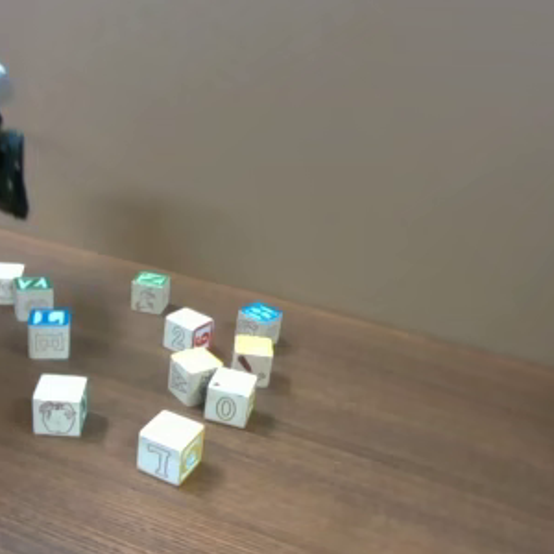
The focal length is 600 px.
### How wide should I open the fingers to get around the cream oval-marked cube at column 167, row 453?
I'd say 4.0 centimetres.

### Depth reading at the cream oval-marked cube at column 167, row 453?
Around 35.8 centimetres.

